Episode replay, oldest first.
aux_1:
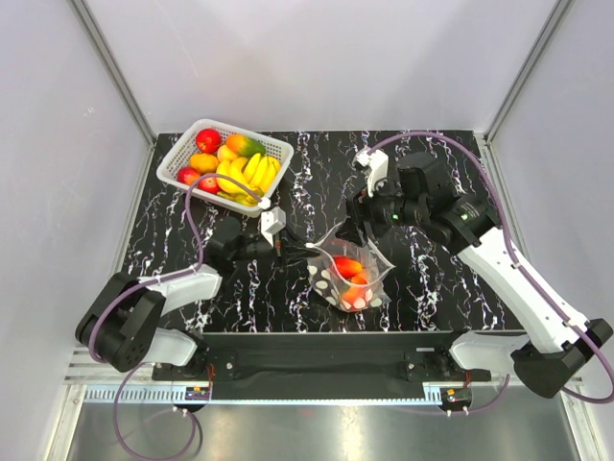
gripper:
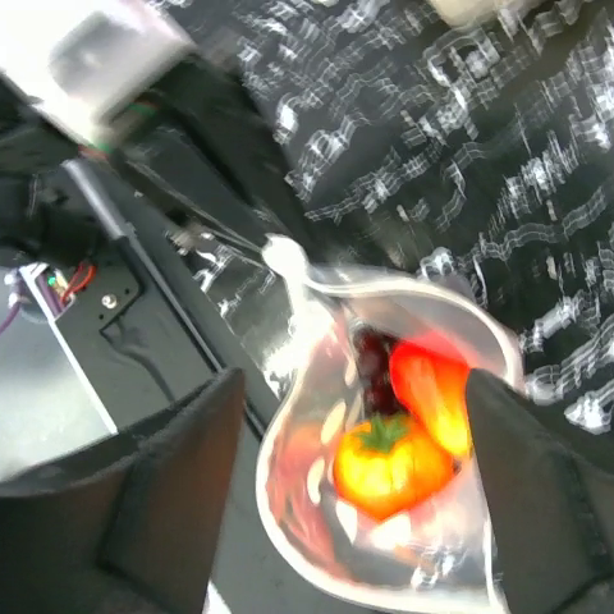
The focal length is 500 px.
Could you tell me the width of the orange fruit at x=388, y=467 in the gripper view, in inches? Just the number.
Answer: 2.6
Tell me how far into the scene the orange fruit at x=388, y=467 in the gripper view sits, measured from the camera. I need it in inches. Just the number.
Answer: 12.4
